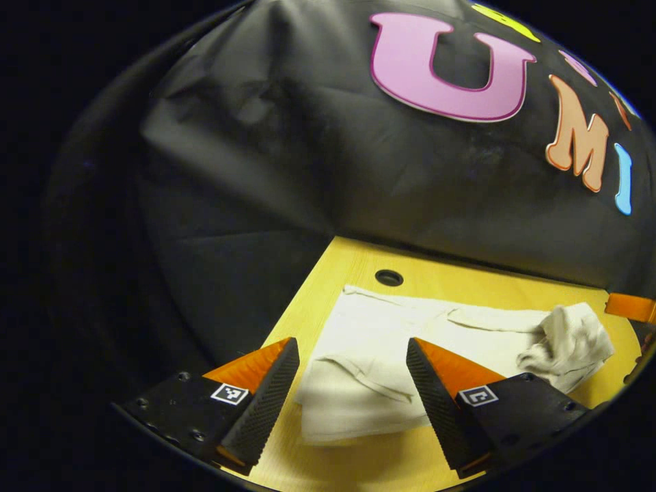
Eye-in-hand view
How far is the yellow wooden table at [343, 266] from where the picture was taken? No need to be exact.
39 cm
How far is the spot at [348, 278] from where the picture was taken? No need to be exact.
35 cm
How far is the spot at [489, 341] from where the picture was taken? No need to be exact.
20 cm
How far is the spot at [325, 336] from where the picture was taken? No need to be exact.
24 cm
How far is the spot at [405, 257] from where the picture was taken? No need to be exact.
43 cm
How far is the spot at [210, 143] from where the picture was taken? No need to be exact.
34 cm
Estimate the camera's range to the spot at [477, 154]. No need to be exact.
29 cm
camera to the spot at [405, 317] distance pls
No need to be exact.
26 cm
